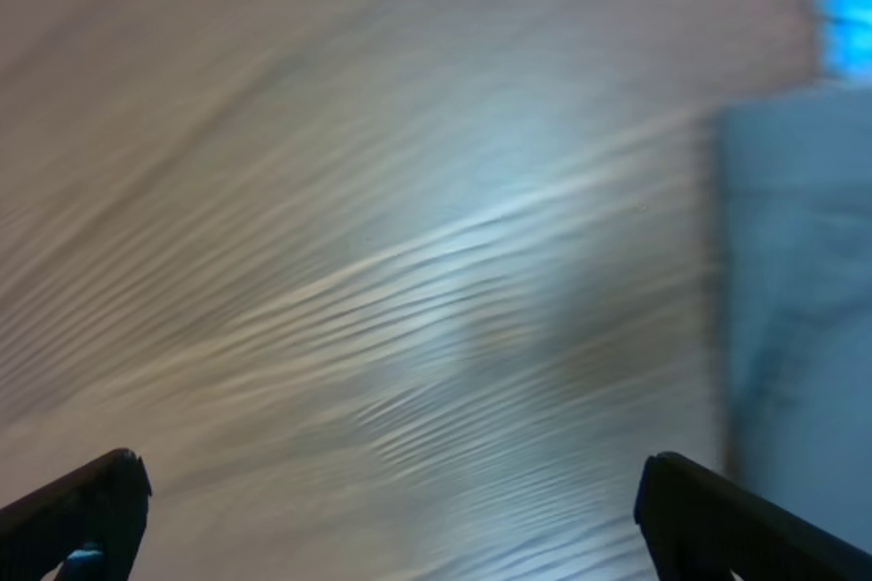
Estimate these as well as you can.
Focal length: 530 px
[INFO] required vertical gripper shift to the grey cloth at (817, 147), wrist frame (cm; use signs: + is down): -3
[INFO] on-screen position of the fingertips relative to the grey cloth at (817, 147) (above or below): below
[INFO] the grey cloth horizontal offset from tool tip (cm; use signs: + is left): -17
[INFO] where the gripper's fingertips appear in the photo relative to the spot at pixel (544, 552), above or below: above
